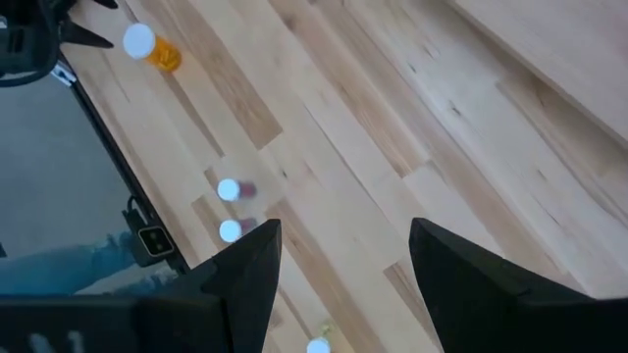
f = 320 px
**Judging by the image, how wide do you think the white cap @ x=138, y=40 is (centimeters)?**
Approx. 4.5 cm

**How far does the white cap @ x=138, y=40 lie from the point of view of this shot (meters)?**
Approx. 0.419 m

